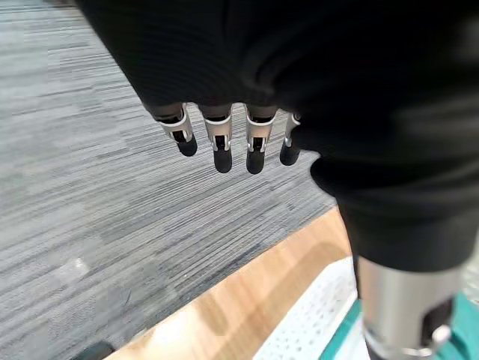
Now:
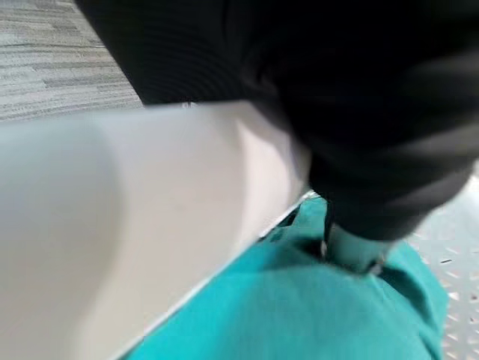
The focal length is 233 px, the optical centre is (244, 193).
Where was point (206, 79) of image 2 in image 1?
on the gripper
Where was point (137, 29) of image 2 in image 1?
on the gripper
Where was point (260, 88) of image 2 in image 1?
on the gripper
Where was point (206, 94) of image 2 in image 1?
on the gripper
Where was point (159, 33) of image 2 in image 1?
on the gripper
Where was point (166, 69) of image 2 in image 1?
on the gripper
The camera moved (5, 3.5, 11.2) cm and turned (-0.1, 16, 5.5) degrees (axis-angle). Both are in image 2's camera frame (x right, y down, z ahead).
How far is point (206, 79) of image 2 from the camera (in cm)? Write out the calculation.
Match in image 1: it moves with the camera, so can't triangulate
Depth: about 7.1 cm
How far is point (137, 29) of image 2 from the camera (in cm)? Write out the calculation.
Match in image 1: it moves with the camera, so can't triangulate
Depth: about 6.2 cm
